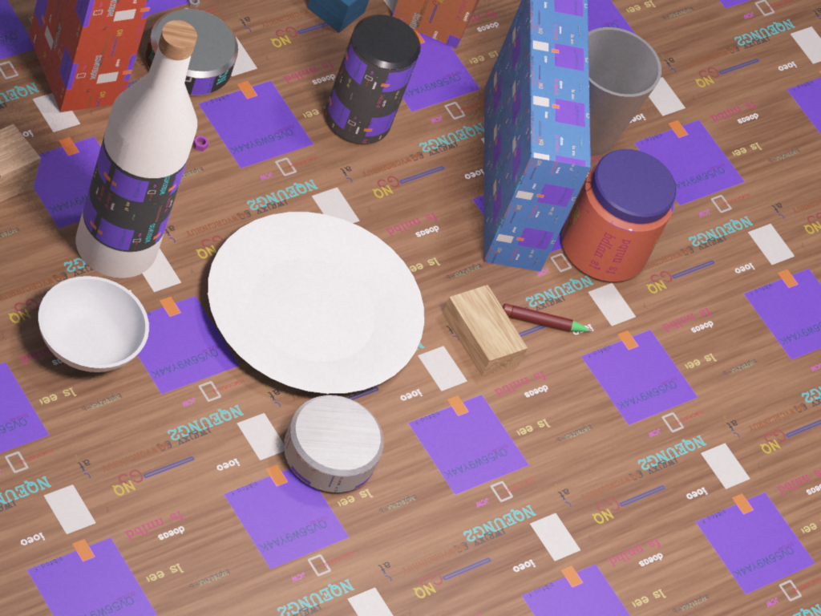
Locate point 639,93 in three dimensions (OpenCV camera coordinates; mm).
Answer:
(218, -204, 3110)

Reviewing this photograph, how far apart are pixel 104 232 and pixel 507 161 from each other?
393mm

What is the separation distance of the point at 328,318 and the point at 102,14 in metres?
0.345

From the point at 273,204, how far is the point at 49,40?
10.22 inches

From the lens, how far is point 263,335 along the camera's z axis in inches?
116.67

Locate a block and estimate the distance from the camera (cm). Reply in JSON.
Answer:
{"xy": [484, 330], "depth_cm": 300.3}

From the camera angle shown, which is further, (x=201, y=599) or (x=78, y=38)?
(x=78, y=38)

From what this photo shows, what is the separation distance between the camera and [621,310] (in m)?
3.092

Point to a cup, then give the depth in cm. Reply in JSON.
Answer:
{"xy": [617, 83], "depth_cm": 319.4}

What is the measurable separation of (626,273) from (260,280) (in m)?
0.357

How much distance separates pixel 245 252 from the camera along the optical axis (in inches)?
118.26

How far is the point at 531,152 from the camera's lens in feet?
9.706

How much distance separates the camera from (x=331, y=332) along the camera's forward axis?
298.6 cm

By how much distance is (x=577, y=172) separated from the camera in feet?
9.755

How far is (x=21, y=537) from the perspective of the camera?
9.127 ft

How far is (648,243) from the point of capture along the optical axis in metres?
3.065

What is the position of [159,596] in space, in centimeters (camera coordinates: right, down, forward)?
(-21.4, 24.6, 278.2)
